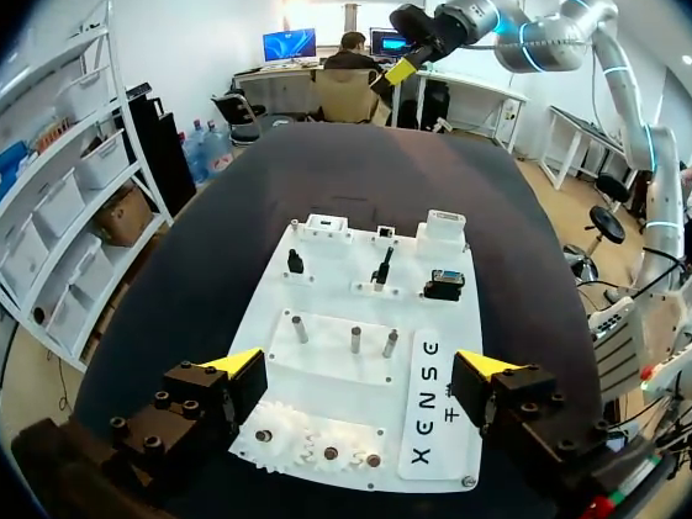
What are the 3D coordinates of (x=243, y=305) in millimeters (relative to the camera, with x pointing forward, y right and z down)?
(280, -118, 52)

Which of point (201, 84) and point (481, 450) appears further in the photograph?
point (201, 84)

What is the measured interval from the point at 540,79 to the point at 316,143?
9.121ft

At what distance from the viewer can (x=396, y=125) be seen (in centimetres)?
234.7

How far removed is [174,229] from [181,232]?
2.3 centimetres

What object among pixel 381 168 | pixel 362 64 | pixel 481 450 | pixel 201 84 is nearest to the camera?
pixel 481 450

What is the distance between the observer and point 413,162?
0.523 meters

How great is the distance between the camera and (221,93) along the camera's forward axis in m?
1.956

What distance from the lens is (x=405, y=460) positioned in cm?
16.6

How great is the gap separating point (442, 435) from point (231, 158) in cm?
219.5

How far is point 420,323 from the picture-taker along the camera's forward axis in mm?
259

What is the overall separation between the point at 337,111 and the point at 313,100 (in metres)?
1.187

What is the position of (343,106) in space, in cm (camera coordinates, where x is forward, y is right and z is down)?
(163.6, -2.9, -109.7)

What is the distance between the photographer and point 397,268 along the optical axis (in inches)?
12.27

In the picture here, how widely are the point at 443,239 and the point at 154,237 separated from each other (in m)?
1.742

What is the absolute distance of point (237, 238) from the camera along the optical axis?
0.357 metres

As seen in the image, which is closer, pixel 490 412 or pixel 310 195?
pixel 490 412

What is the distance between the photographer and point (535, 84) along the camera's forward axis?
5.484 feet

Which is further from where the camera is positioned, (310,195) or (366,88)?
(366,88)

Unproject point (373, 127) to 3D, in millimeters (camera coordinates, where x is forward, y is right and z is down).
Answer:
(683, 75, -383)

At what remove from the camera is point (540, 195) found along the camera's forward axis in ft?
5.864

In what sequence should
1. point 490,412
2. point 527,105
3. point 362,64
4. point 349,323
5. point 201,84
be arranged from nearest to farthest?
1. point 490,412
2. point 349,323
3. point 362,64
4. point 201,84
5. point 527,105

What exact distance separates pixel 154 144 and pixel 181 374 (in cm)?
175.8
